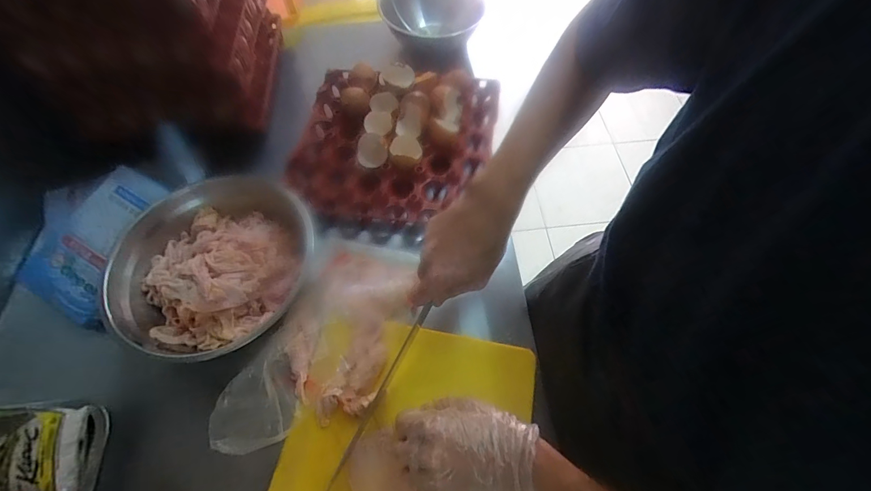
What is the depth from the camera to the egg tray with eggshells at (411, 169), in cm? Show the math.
Edges: (289, 156), (489, 156)
Real span across the view ~ 29.3 cm
Span in pixels = 489 - 289 = 200 px
Focal length ~ 390 px
Distance from the camera = focal length * real span / span in pixels = 390 * 29.3 / 200 = 57.1 cm
